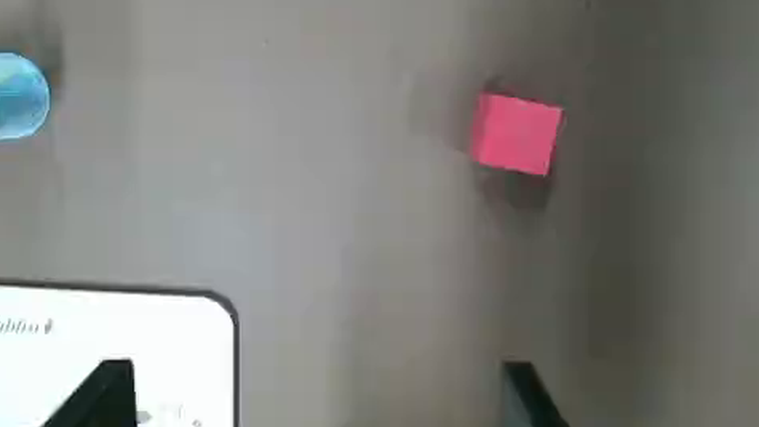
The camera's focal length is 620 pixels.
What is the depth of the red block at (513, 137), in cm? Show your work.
True span ≈ 5.9 cm
Opposite edges: (507, 168), (522, 101)
Span in pixels = √((522 - 507)² + (168 - 101)²) = 69 px
Depth = focal length · true span / span in pixels = 620 · 5.9 / 69 = 53.0 cm
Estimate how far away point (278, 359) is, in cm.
63.5
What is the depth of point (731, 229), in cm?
60.6
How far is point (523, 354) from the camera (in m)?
0.629
